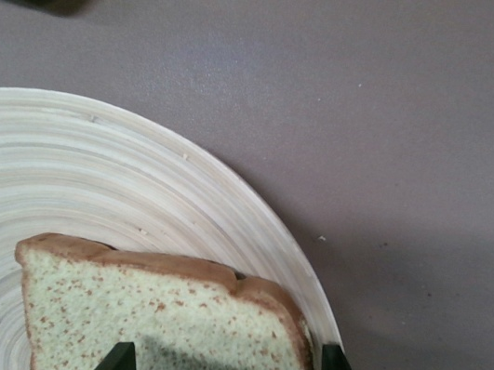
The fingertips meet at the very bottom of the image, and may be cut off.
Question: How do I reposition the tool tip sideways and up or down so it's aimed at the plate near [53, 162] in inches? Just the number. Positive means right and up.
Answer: [-3.2, +3.5]

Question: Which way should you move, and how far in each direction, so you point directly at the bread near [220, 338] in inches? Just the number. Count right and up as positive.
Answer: [-0.1, +0.5]

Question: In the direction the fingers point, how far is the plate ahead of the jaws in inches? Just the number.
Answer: 0.4

